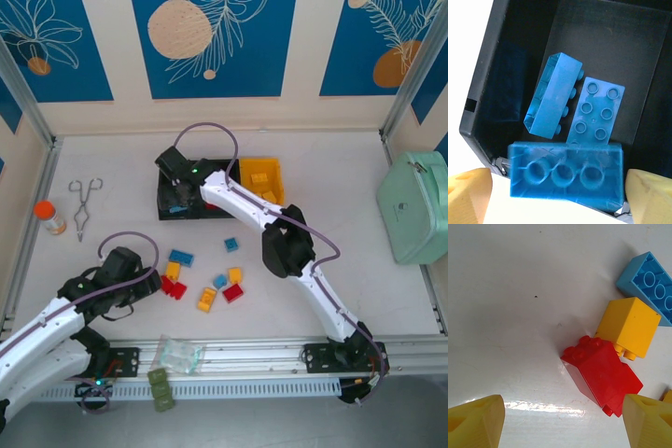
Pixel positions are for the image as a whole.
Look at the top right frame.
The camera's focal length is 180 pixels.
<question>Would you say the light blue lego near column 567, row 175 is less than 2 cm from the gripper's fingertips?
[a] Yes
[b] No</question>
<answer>a</answer>
